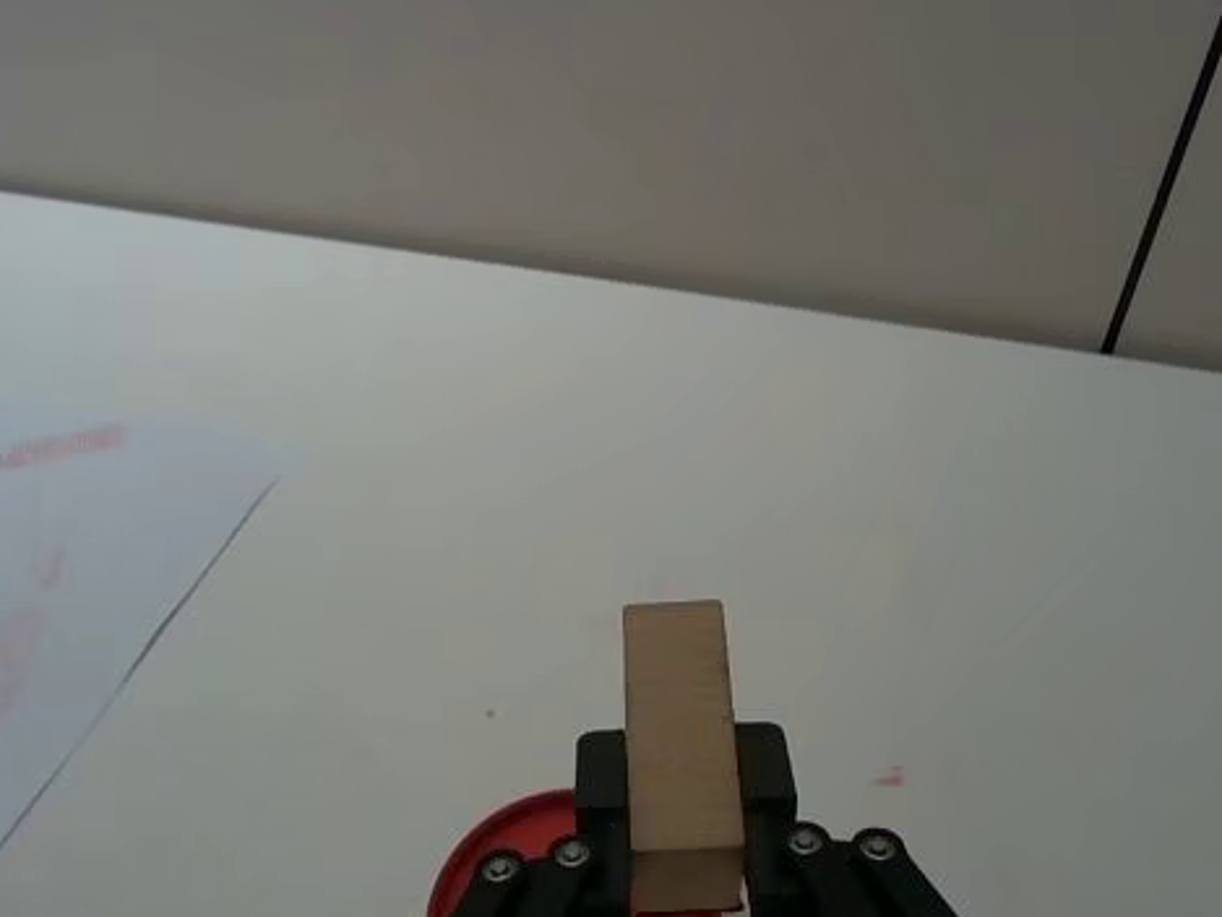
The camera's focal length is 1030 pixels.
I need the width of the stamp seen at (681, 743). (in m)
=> Around 0.017m across.
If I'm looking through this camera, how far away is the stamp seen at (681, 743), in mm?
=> About 163mm.
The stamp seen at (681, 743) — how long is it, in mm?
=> Roughly 50mm.
